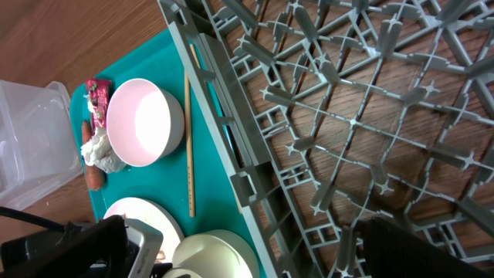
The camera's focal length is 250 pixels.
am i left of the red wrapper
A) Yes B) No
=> B)
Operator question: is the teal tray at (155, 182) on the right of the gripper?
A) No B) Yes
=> A)
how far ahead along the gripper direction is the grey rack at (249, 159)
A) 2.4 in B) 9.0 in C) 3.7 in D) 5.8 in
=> D)
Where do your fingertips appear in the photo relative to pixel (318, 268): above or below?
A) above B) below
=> A)
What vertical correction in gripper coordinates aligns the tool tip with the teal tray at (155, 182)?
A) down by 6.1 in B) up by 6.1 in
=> A)
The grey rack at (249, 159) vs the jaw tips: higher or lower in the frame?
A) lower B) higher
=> B)
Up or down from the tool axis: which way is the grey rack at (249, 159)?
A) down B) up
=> A)
